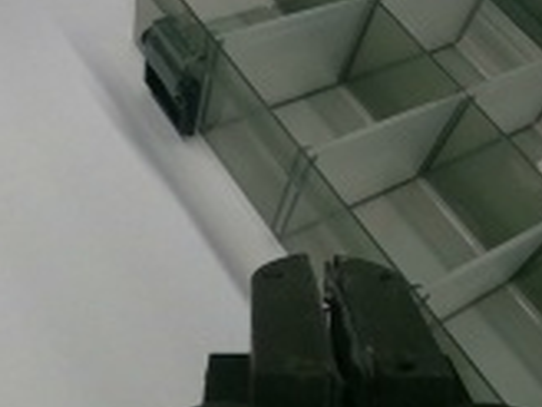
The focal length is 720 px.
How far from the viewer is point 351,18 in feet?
0.811

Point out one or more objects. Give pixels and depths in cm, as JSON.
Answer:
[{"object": "box", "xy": [484, 160], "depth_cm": 23.0}]

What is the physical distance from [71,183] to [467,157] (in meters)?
0.127

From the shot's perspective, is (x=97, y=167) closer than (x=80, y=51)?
Yes

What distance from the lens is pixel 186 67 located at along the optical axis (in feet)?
0.727

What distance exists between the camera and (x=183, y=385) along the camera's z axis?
7.63 inches

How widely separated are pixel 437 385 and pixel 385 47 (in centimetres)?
19.2

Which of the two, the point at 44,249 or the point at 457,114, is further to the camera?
the point at 457,114

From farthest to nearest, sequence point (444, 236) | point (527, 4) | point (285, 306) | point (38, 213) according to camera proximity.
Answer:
point (527, 4) > point (444, 236) > point (38, 213) > point (285, 306)

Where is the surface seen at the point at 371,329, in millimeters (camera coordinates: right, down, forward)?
(12, 15, 83)

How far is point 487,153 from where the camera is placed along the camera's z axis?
22.8cm

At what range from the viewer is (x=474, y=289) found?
21.2 centimetres

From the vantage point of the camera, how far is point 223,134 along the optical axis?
0.758 ft

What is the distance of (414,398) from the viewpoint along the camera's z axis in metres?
0.074

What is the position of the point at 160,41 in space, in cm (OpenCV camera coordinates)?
(-3.4, -4.9, 22.7)

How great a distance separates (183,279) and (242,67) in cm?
7.1

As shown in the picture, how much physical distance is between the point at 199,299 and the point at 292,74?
0.088 meters

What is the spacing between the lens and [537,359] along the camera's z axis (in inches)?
8.77
